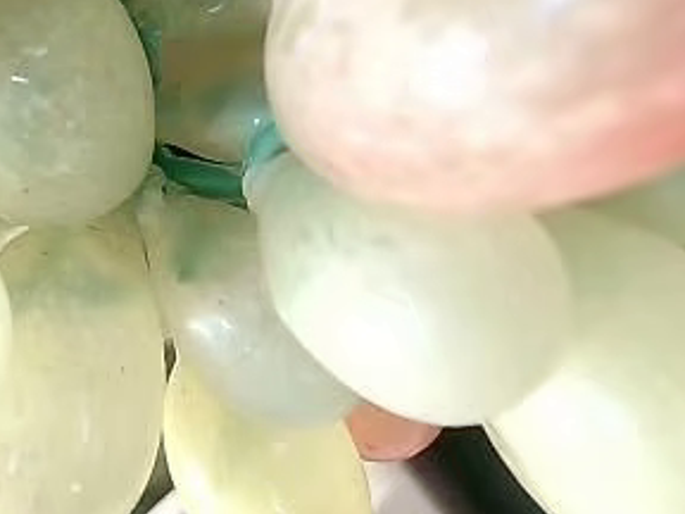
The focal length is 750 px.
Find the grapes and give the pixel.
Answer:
(374, 203)

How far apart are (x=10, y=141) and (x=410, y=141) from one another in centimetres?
4.0

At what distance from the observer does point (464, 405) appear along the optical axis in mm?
78

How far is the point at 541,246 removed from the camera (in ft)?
0.25

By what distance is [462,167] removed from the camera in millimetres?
63

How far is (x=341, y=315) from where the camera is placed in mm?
75

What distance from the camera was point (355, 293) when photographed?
0.241ft

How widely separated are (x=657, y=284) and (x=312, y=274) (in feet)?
0.11

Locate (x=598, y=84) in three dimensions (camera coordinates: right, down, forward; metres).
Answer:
(0.016, -0.012, 0.055)

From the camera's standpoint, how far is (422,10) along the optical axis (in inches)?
2.25

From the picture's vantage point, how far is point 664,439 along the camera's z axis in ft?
0.25

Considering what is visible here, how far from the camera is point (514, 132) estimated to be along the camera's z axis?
5.8 centimetres

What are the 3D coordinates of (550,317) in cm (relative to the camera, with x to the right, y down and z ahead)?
(1.8, 0.5, 7.7)
